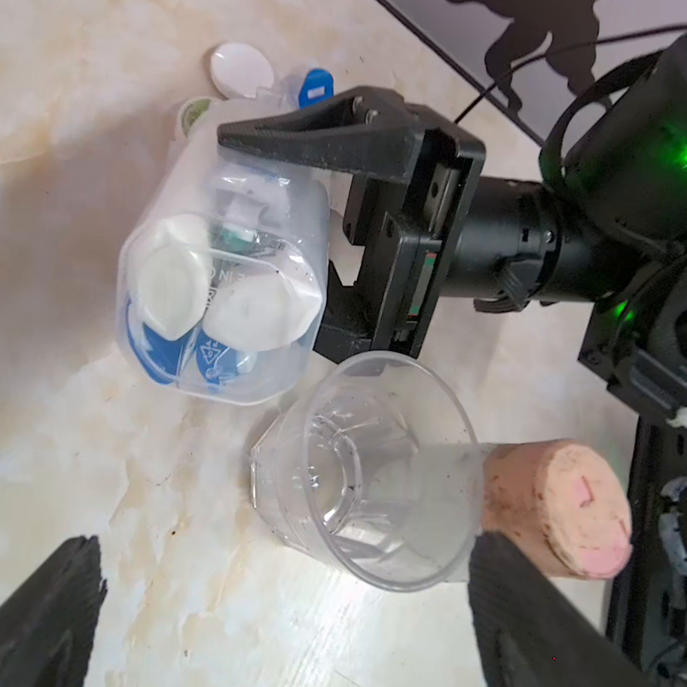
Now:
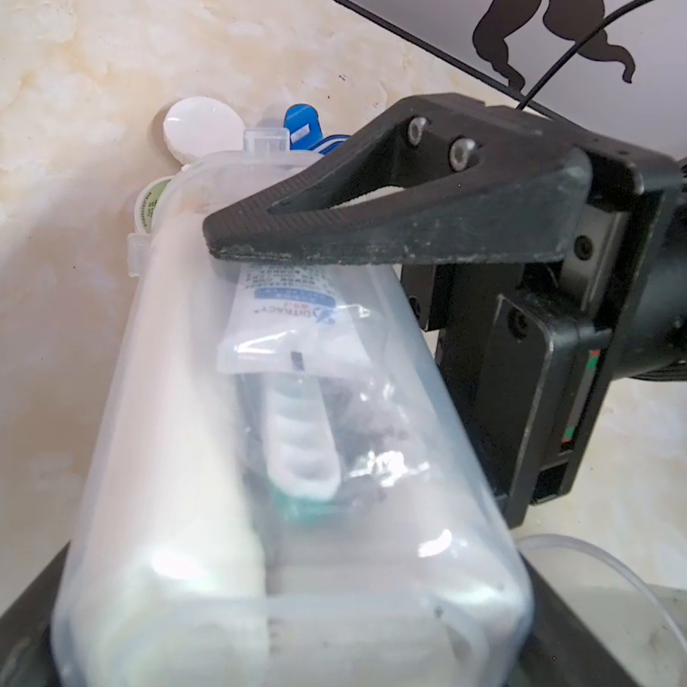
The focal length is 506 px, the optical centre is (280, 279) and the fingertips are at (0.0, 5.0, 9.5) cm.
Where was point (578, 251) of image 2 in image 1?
[431, 191]
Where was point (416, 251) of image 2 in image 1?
[328, 162]
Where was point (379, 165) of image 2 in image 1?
[331, 119]
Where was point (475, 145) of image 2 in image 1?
[377, 113]
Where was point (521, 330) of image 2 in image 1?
[391, 232]
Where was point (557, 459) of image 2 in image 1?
[407, 325]
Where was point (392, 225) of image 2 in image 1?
[316, 144]
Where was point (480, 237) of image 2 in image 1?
[362, 160]
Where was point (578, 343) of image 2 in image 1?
[418, 244]
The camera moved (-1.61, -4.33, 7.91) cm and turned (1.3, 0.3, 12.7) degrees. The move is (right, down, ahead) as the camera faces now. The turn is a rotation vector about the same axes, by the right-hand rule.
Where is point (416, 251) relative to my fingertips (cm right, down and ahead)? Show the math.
Same point in image 1: (328, 162)
Lens distortion: small, but non-square pixels can throw off triangulation
Estimated depth ≈ 11.4 cm
Right of the camera = (x − centre x) × depth ÷ focal length = (416 − 280) × 11.4 ÷ 506 = 3.1 cm
Down from the camera = (y − centre y) × depth ÷ focal length = (251 − 279) × 11.4 ÷ 506 = -0.6 cm
Offset = (right, down, depth) − fingertips = (3.1, -0.6, 11.4) − (0.0, 5.0, 9.5) = (3.1, -5.6, 1.9) cm
Between the fingers? no
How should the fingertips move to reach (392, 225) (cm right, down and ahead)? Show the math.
Same point in image 1: (316, 144)
Lens distortion: small, but non-square pixels can throw off triangulation
Estimated depth ≈ 11.2 cm
Right of the camera = (x − centre x) × depth ÷ focal length = (392 − 280) × 11.2 ÷ 506 = 2.5 cm
Down from the camera = (y − centre y) × depth ÷ focal length = (225 − 279) × 11.2 ÷ 506 = -1.2 cm
Offset = (right, down, depth) − fingertips = (2.5, -1.2, 11.2) − (0.0, 5.0, 9.5) = (2.5, -6.2, 1.7) cm
Between the fingers? no
